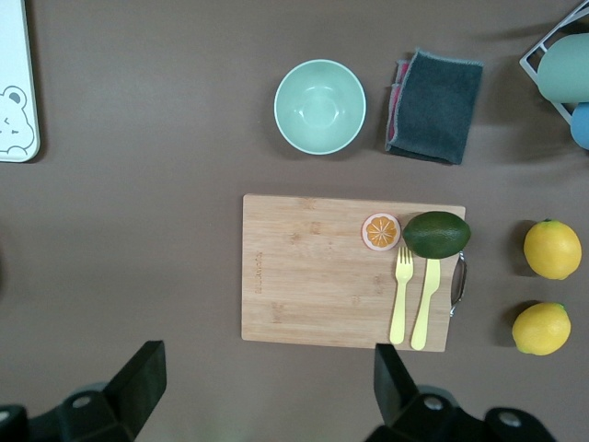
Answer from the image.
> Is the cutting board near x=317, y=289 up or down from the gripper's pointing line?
Down.
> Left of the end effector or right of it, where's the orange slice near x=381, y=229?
Right.
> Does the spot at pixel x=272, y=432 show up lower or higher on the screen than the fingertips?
Lower.
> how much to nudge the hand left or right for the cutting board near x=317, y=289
4.7 centimetres right.
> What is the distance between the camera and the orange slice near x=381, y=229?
Approx. 52.7 centimetres.
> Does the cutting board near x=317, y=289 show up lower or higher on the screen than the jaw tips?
Higher.
